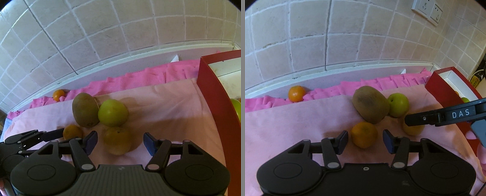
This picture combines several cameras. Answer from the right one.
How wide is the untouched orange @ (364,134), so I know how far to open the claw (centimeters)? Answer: Approx. 4.1 cm
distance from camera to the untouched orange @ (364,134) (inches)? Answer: Approx. 6.0 in
